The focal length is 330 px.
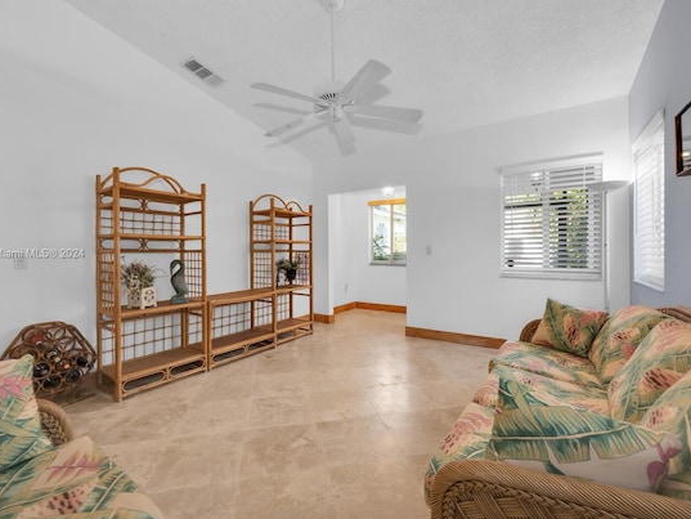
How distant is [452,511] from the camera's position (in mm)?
850

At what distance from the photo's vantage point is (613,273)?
3.34m

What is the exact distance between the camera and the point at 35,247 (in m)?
2.52

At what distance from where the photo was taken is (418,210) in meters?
4.36

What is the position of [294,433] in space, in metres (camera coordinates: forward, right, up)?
(2.15, -0.34, -1.12)

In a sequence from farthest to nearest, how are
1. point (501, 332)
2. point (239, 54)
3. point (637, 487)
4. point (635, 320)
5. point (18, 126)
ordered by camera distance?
1. point (501, 332)
2. point (239, 54)
3. point (18, 126)
4. point (635, 320)
5. point (637, 487)

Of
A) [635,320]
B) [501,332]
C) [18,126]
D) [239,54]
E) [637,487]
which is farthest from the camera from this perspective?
[501,332]

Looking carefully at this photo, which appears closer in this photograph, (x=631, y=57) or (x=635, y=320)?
(x=635, y=320)

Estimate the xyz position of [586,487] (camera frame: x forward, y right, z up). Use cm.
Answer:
(74, 51, -49)

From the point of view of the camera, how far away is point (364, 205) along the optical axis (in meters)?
6.49

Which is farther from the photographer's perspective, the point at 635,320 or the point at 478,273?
the point at 478,273

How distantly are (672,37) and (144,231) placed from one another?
4.24 m

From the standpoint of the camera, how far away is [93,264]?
2822 millimetres

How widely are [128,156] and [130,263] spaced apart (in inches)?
39.9

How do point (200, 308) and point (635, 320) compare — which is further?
point (200, 308)

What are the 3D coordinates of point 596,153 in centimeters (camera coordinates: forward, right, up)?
(341, 250, 106)

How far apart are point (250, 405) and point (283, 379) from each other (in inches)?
20.9

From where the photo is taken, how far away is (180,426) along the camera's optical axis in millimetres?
2206

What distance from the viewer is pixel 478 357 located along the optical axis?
3644 millimetres

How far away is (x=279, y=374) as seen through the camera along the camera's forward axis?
317cm

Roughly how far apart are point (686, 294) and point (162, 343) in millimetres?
4040

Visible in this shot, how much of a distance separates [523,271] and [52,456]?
4.08 metres

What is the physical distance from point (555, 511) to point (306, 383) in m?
2.42
